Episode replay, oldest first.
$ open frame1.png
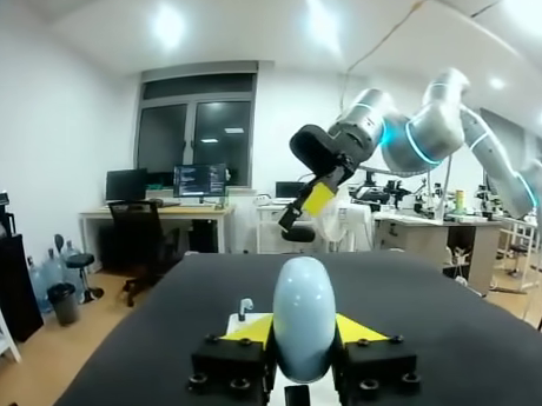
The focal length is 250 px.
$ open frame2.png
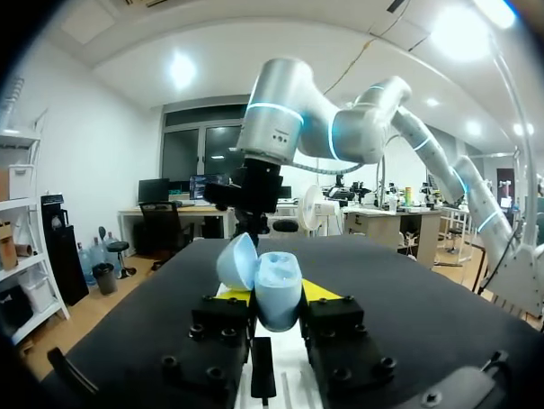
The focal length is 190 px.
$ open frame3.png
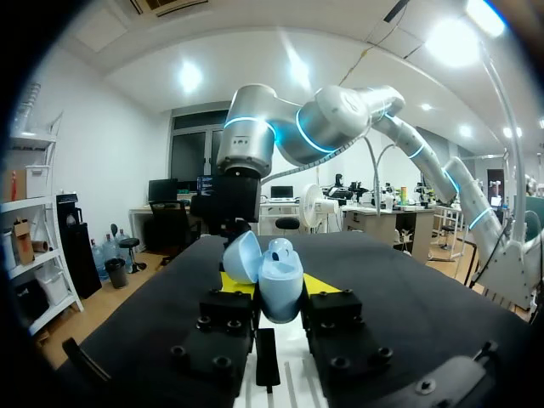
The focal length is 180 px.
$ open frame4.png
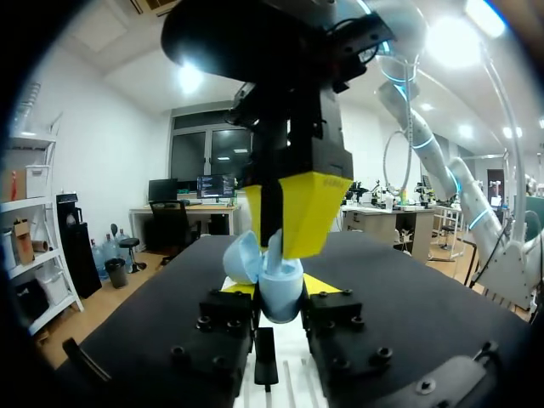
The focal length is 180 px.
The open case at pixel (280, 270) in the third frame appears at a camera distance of 0.09 m.
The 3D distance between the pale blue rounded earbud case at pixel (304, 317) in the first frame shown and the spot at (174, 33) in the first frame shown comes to 2.69 m.
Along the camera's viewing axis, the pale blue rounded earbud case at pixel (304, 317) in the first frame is 0.08 m out.
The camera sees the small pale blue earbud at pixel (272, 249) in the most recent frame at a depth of 0.09 m.
